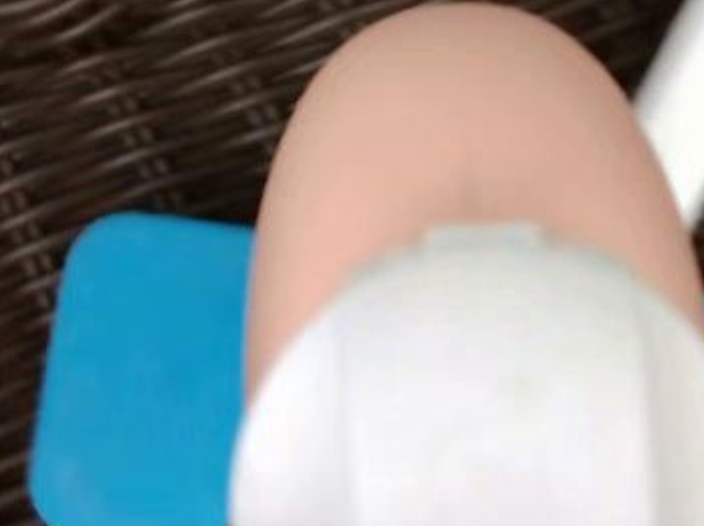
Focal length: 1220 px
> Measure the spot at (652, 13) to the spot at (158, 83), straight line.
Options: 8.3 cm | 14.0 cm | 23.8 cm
8.3 cm
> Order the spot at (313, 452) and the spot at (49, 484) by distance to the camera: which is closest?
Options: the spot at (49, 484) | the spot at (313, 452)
the spot at (313, 452)
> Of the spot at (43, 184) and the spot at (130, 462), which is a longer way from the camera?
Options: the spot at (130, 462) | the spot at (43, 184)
the spot at (43, 184)
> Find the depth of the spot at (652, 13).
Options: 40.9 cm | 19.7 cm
19.7 cm
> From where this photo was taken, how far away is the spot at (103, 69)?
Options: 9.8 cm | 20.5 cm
20.5 cm
